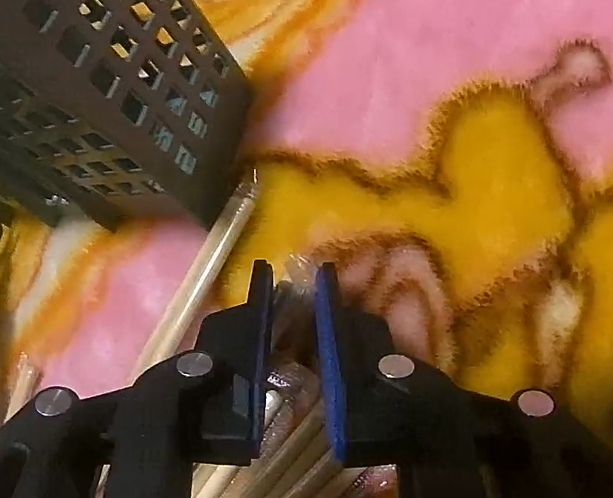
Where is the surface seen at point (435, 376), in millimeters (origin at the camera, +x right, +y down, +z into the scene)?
(24, 25, 82)

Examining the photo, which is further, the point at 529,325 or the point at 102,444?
the point at 529,325

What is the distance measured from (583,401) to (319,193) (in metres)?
0.103

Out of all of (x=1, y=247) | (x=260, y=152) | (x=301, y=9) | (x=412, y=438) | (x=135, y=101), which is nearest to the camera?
(x=412, y=438)

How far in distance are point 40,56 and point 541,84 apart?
0.147 metres

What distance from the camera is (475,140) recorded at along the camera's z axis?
0.131 m

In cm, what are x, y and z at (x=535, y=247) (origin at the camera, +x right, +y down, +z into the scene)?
(6.2, 0.2, 11.3)

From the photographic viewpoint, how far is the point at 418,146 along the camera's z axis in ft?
0.455

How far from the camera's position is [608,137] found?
111 millimetres

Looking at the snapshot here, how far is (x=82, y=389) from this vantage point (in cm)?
16.5

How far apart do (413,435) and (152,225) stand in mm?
141

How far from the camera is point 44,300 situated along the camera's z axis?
0.640 ft

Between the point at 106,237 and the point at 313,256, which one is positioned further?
the point at 106,237

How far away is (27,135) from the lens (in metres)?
0.128

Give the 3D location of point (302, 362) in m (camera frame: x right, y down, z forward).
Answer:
(-0.001, 0.033, 0.131)

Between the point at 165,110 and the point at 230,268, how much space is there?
5.7 cm

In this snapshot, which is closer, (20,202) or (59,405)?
(59,405)

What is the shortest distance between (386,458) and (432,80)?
12.2 cm

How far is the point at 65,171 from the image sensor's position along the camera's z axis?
152 mm

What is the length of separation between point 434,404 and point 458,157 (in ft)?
0.269

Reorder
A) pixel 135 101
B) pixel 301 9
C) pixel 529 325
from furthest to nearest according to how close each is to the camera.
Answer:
pixel 301 9
pixel 135 101
pixel 529 325

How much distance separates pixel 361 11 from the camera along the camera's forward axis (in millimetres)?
172

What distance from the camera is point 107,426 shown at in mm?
73
